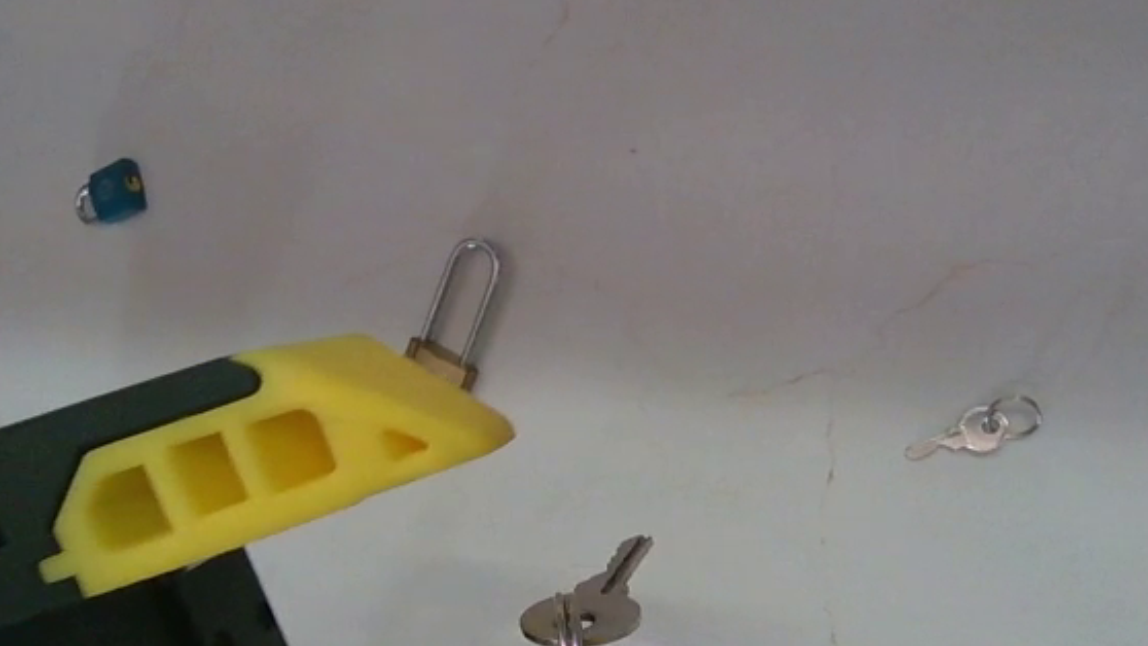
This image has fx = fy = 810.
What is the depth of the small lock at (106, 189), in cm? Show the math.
Physical span ~ 2.5 cm
Opposite edges: (100, 170), (117, 220)
Apparent span = sqrt((117 - 100)**2 + (220 - 170)**2) = 53 px
Depth = focal length * physical span / apparent span = 810 * 2.5 / 53 = 38.2 cm
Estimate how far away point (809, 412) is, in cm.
27.5
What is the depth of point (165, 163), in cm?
38.0
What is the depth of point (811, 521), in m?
0.280
